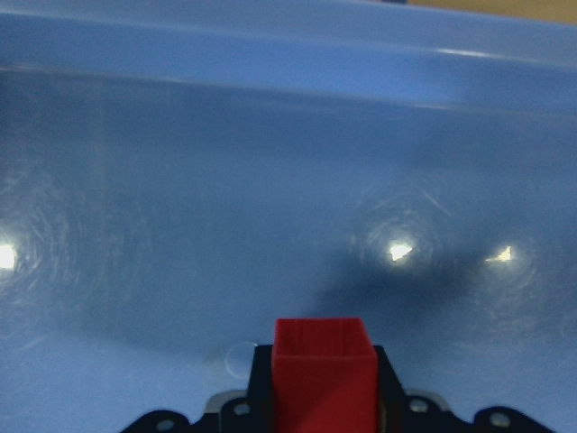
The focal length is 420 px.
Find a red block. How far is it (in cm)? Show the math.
Position in the image: (323, 356)
Endpoints: (272, 375), (377, 375)
Apparent size = 377 − 272 = 105 px
Real size ≈ 3.3 cm
Distance = focal length × real size ÷ apparent size = 420 × 3.3 ÷ 105 = 13.2 cm
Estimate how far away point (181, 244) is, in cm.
16.3
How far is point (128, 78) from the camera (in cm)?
15.3
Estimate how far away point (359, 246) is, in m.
0.169
